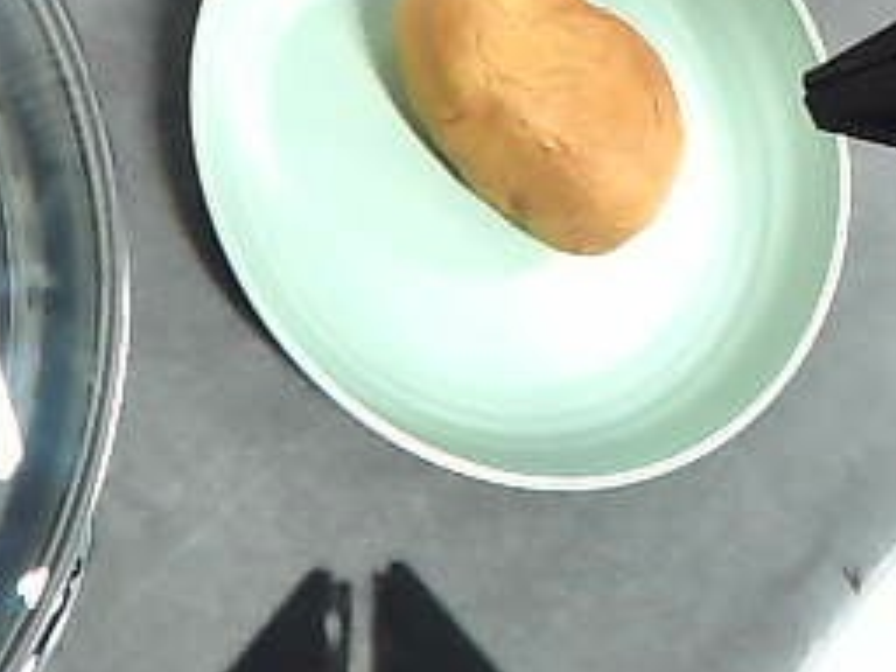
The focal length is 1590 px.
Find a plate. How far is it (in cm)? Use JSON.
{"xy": [519, 362], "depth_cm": 45.2}
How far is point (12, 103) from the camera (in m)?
0.275
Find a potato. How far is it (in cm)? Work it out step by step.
Pixel: (533, 89)
Edge pixels: (469, 183), (596, 8)
Apparent size = √((596 − 469)² + (183 − 8)²) = 216 px
Real size ≈ 5.9 cm
Distance from the camera = focal length × real size / apparent size = 1590 × 5.9 / 216 = 43.4 cm
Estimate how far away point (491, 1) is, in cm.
42.4
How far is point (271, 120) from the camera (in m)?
0.445
